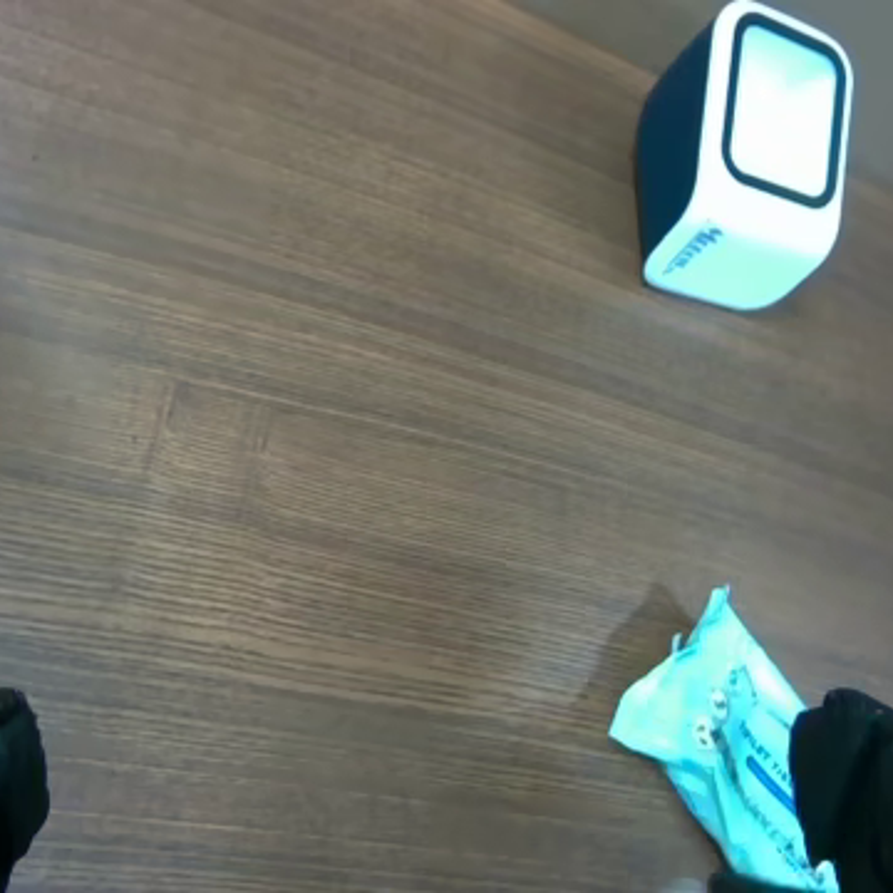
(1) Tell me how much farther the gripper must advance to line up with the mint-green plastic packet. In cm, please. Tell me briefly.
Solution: 17.8 cm from the fingertips.
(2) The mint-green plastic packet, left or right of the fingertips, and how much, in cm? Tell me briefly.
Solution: 11.4 cm to the right, more or less.
